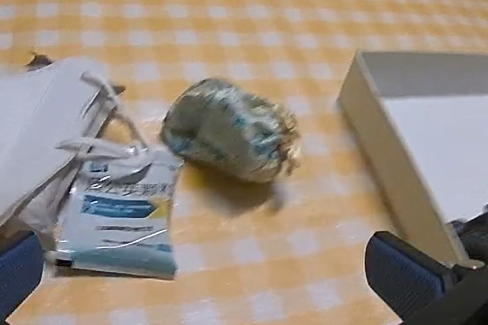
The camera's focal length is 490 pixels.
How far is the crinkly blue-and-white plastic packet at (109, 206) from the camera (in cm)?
29.7
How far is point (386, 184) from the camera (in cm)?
33.8
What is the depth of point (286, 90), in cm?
40.5
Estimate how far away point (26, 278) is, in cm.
12.8
